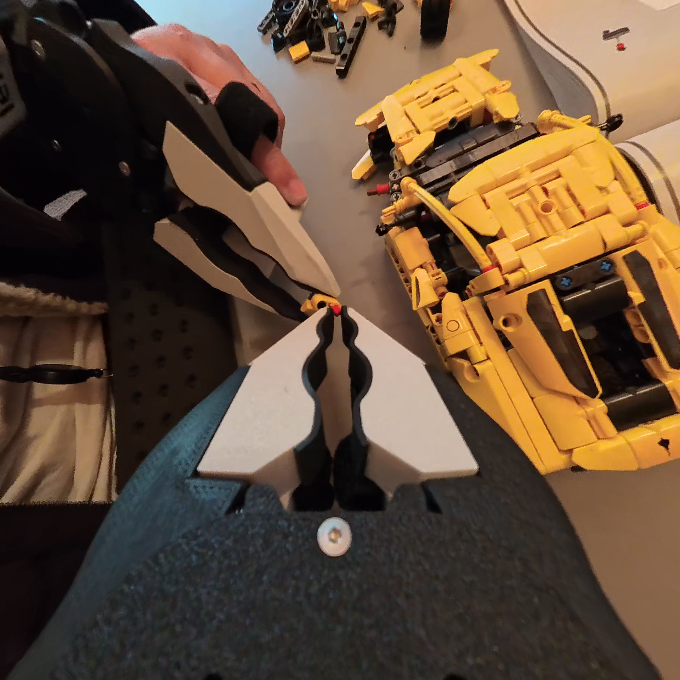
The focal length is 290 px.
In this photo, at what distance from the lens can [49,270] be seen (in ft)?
0.78

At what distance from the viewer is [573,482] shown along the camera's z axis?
0.16m

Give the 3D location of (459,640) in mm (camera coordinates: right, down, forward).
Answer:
(16, 41, 39)

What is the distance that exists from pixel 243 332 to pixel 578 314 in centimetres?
20.5

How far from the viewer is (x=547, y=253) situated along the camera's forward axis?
0.404 feet

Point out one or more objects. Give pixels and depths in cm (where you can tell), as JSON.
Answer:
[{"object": "red pin", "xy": [335, 308]}, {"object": "yellow car", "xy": [533, 276], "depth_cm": 12.4}, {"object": "grey table", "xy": [323, 154], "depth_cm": 23.7}]

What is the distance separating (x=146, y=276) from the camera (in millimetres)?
228

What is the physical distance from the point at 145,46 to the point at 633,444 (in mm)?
277

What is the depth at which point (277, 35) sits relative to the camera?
26.1 centimetres

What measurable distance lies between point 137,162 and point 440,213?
144 mm

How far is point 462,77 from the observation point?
0.18 m

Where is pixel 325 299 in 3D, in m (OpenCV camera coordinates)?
(-0.008, -0.022, 0.153)

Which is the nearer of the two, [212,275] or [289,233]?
[289,233]

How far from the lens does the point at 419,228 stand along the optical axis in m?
0.18

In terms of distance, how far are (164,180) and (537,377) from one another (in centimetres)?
20.5

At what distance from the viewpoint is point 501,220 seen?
0.13 m

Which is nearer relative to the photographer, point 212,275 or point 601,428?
point 601,428

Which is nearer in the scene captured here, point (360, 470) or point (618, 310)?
point (360, 470)
